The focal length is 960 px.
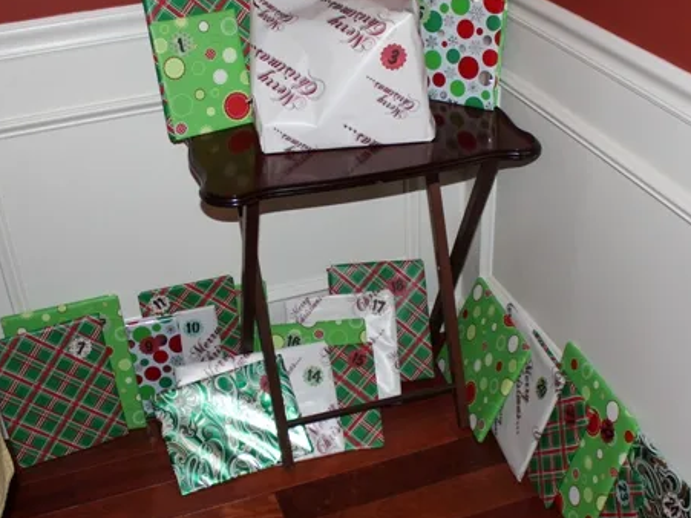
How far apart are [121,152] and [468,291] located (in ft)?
3.22

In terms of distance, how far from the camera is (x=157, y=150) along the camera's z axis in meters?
2.22

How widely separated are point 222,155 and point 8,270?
625 millimetres

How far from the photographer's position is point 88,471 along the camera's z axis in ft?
7.61

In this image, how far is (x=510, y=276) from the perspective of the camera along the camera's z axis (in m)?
2.37

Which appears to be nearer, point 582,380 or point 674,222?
point 674,222

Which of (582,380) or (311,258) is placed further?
(311,258)

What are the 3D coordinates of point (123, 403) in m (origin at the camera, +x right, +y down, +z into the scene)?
(-0.55, 0.36, 2.40)

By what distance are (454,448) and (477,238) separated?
1.76 ft

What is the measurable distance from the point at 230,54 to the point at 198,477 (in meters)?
0.96

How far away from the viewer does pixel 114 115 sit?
2138 mm

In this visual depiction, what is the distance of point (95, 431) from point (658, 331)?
1.36 meters

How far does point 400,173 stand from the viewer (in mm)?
1860

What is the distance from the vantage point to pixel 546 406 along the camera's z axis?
211 centimetres

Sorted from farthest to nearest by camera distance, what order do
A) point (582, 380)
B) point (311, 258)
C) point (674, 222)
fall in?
point (311, 258)
point (582, 380)
point (674, 222)

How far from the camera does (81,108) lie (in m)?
2.11

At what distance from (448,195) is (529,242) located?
0.30 m

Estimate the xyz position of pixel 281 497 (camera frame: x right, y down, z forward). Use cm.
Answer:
(-15, 55, 220)

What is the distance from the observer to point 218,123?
6.89 feet

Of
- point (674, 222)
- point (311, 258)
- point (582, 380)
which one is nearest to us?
point (674, 222)

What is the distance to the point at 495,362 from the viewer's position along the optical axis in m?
2.27

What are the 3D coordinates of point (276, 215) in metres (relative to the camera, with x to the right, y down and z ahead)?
(-0.17, -0.11, 2.37)
